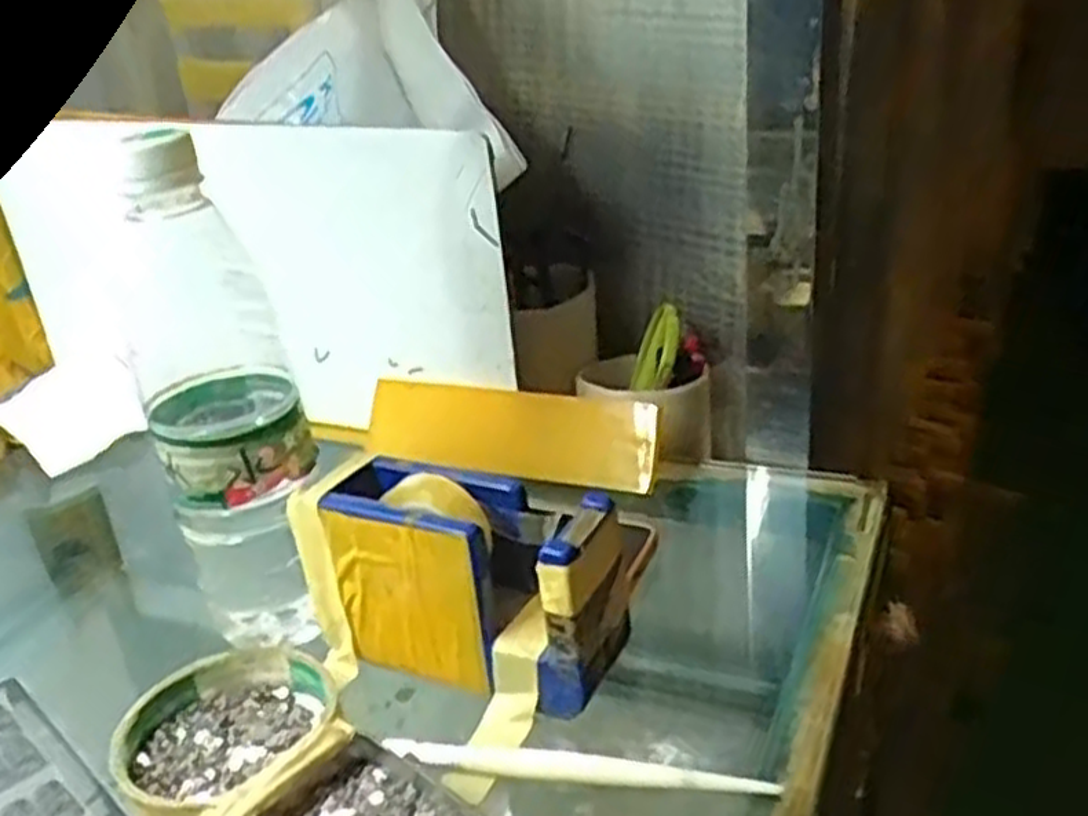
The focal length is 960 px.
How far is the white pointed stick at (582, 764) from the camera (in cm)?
35.0
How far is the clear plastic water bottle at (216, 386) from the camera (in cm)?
40.7
